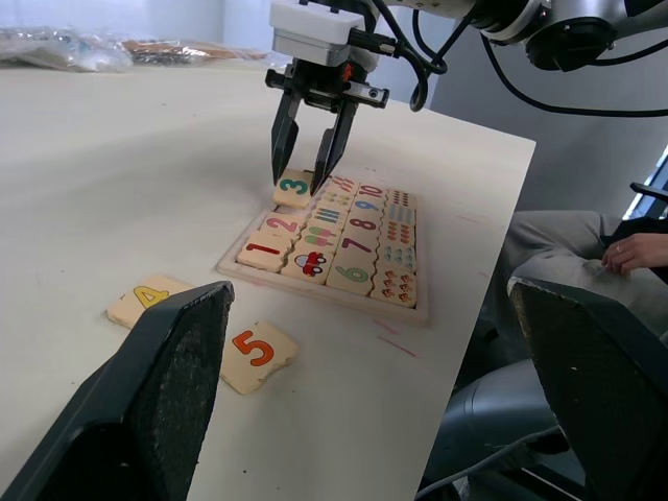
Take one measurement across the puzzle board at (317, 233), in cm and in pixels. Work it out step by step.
Real size ~ 12.5 cm
Opposite edges: (256, 217), (426, 262)
Size in pixels = sqrt((426 - 256)**2 + (262 - 217)**2) = 176 px
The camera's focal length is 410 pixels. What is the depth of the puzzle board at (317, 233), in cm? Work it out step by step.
Distance from the camera = focal length * real size / size in pixels = 410 * 12.5 / 176 = 29.1 cm
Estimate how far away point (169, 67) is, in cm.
70.1
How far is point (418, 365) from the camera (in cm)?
20.8
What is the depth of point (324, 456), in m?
0.156
